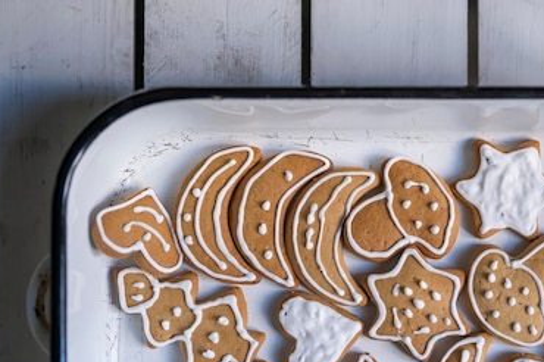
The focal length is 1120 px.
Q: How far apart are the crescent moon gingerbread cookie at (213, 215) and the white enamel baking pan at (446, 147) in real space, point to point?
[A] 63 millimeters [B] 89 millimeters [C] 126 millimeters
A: [C] 126 millimeters
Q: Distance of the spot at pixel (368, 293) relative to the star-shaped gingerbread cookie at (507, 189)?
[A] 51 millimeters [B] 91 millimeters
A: [B] 91 millimeters
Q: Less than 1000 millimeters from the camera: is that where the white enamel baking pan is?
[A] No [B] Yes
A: [B] Yes
